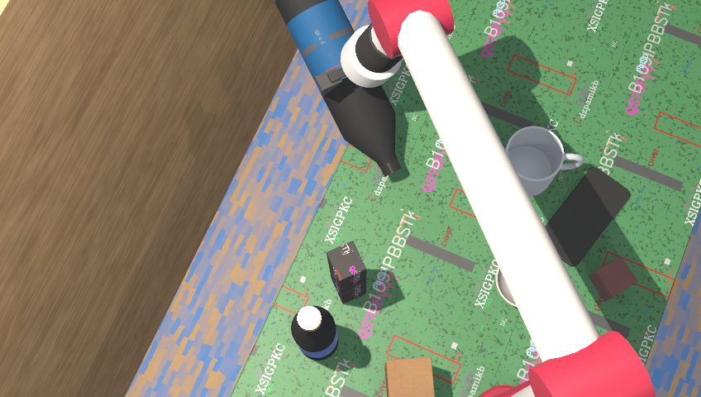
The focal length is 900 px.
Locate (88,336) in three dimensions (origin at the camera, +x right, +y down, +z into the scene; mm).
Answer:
(-487, 255, 1678)

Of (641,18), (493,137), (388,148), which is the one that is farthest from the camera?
(641,18)

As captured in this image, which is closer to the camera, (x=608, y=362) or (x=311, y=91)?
(x=608, y=362)

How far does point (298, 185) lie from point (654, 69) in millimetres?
984

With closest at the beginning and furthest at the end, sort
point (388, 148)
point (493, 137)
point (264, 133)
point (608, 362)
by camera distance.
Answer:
point (608, 362) < point (493, 137) < point (388, 148) < point (264, 133)

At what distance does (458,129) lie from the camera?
949 millimetres

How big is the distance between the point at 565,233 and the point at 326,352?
0.410m

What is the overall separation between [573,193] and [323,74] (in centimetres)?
43.6

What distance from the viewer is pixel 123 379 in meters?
2.009

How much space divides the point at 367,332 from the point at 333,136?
95.9cm

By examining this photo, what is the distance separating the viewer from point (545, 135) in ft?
4.454

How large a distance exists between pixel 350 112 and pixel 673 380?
1171mm

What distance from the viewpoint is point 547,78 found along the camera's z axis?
1.454m

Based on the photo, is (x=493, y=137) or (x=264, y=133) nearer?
(x=493, y=137)

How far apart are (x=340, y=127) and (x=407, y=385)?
15.52 inches

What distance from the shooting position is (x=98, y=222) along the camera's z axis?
1507 mm

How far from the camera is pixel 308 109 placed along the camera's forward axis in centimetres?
225.7

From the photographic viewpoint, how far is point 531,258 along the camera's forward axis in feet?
2.757

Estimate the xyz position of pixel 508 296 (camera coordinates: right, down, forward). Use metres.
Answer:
(0.236, 0.146, 1.349)

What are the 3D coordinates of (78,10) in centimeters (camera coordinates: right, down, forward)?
(-34.8, -24.1, 115.8)

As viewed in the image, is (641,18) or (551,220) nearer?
(551,220)

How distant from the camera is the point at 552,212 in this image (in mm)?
1394

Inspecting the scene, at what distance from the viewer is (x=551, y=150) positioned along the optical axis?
1381mm
